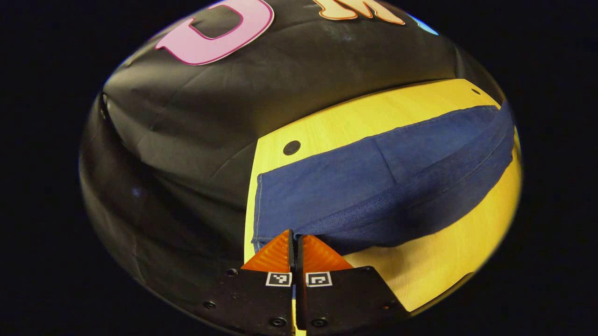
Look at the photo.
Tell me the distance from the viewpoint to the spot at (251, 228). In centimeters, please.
40.3 centimeters.
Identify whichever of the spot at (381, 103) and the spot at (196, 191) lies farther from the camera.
The spot at (196, 191).
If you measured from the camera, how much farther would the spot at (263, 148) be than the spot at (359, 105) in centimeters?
13.1 centimeters.
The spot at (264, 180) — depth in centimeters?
49.9 centimeters.
